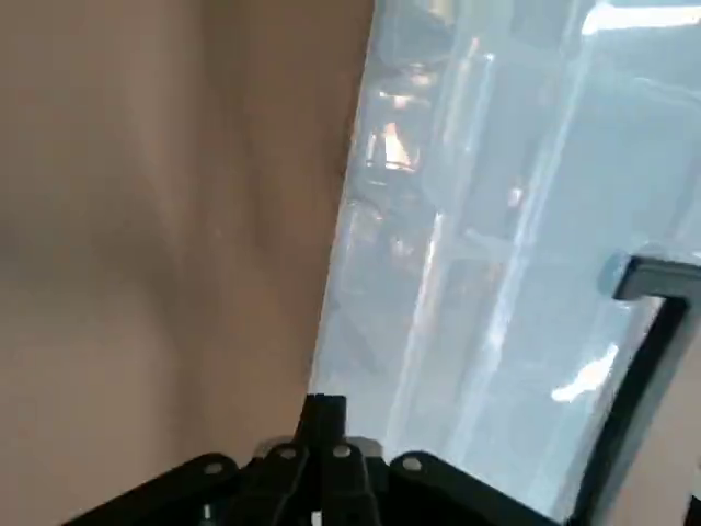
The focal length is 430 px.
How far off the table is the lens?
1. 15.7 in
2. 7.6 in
2
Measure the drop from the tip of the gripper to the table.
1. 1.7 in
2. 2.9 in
2
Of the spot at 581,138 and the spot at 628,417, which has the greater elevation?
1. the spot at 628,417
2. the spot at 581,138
1
